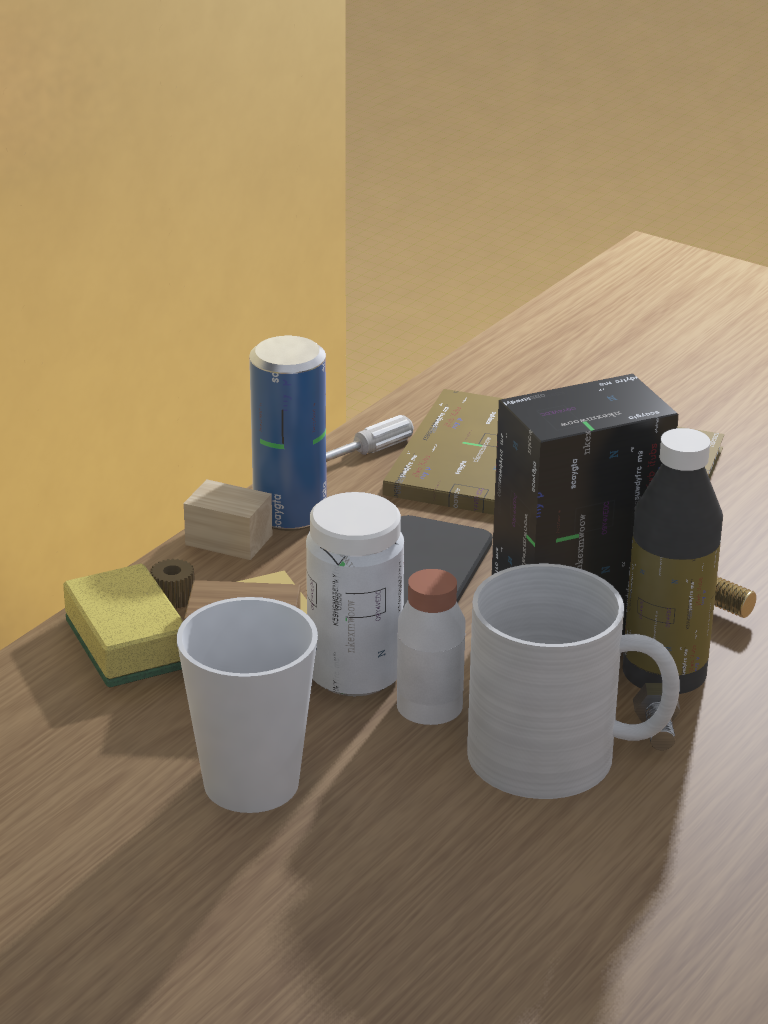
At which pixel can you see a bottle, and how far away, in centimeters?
(675, 562), 135.9 centimeters

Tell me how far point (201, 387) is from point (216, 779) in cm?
89.1

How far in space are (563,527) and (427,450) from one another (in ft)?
0.95

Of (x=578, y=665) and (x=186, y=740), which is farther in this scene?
(x=186, y=740)

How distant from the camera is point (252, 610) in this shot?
130.9 cm

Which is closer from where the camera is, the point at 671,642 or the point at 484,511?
the point at 671,642

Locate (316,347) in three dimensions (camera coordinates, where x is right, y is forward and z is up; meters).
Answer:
(-0.047, 1.533, 0.115)

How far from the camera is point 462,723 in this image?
138.2 centimetres

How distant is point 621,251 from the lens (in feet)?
6.56

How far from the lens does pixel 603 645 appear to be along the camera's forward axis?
1275 millimetres

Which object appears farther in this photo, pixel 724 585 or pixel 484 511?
pixel 484 511

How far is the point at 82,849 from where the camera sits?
127.4cm

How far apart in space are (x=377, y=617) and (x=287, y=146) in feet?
2.87

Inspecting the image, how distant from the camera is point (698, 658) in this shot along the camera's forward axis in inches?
55.26

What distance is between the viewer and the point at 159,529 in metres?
2.15

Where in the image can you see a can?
[289,427]

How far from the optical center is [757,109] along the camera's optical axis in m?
4.09

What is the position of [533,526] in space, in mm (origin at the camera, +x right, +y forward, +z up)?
(94, 1377, -9)

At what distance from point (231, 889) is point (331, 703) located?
0.19 meters
